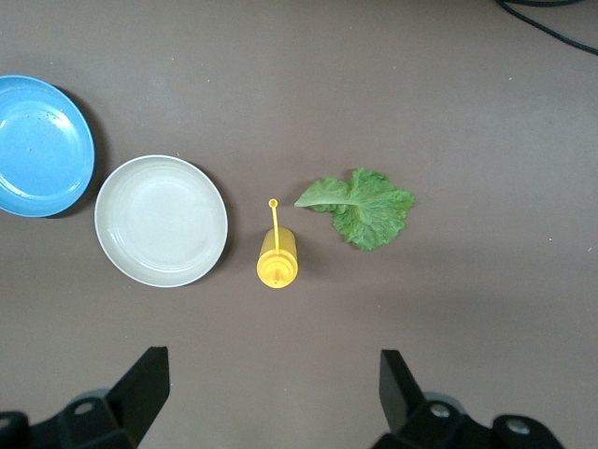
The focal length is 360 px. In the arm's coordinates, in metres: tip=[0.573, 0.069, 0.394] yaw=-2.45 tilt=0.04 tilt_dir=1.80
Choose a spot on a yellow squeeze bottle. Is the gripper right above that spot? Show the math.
Yellow squeeze bottle: pixel (277, 262)
Spot straight below the gripper: (296, 224)
Error right in the picture ≈ -0.019 m
Error up in the picture ≈ -0.020 m
Picture right, in the arm's axes = (cos(yaw), sin(yaw)) = (cos(-2.45), sin(-2.45)) = (-0.770, -0.638)
Picture up, in the arm's axes = (-sin(yaw), cos(yaw)) = (0.638, -0.770)
Move = error right × picture right + error up × picture up = -0.019 × (-0.770, -0.638) + (-0.020) × (0.638, -0.770) = (0.002, 0.028) m
New position = tip + move = (0.573, 0.069) + (0.002, 0.028) = (0.575, 0.097) m
Length of the move = √(0.002² + 0.028²) = 0.028 m
Lined up (within 0.02 m)? 0.028 ≥ 0.02, so no
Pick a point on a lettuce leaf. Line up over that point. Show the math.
Lettuce leaf: pixel (368, 208)
Spot straight below the gripper: (296, 224)
Error right in the picture ≈ 0.106 m
Error up in the picture ≈ 0.026 m
Picture right, in the arm's axes = (cos(yaw), sin(yaw)) = (cos(-2.45), sin(-2.45)) = (-0.770, -0.638)
Picture up, in the arm's axes = (-sin(yaw), cos(yaw)) = (0.638, -0.770)
Move = error right × picture right + error up × picture up = 0.106 × (-0.770, -0.638) + 0.026 × (0.638, -0.770) = (-0.065, -0.088) m
New position = tip + move = (0.573, 0.069) + (-0.065, -0.088) = (0.508, -0.019) m
Length of the move = √((-0.065)² + (-0.088)²) = 0.109 m
Lined up already (within 0.02 m)? 0.109 ≥ 0.02, so no
